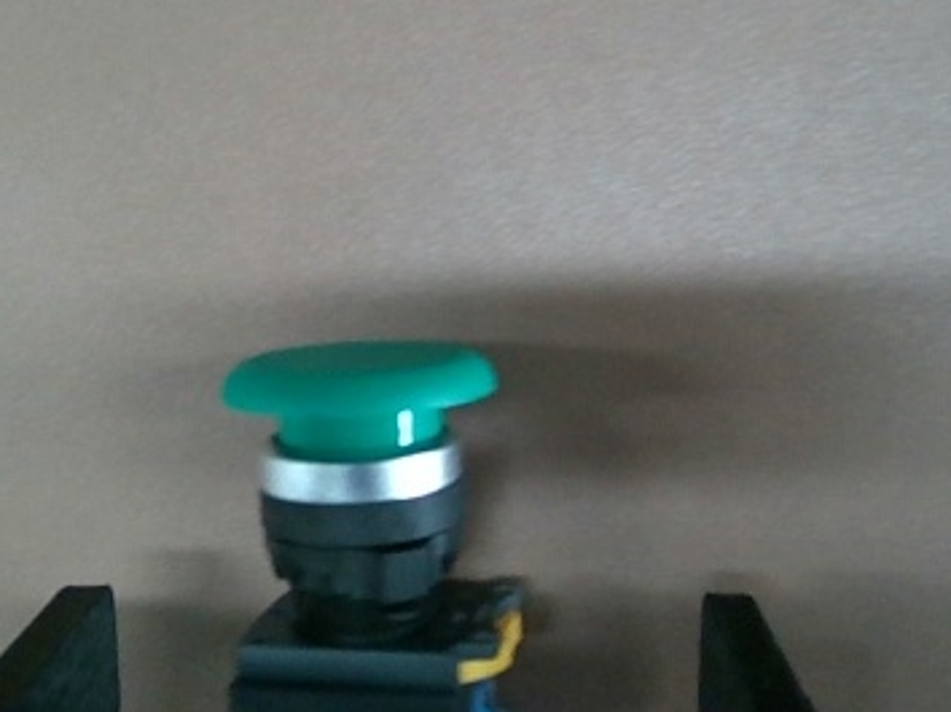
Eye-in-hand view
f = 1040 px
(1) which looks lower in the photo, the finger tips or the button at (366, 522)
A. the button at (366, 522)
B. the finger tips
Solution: B. the finger tips
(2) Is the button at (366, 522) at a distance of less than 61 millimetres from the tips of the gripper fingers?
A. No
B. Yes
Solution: B. Yes
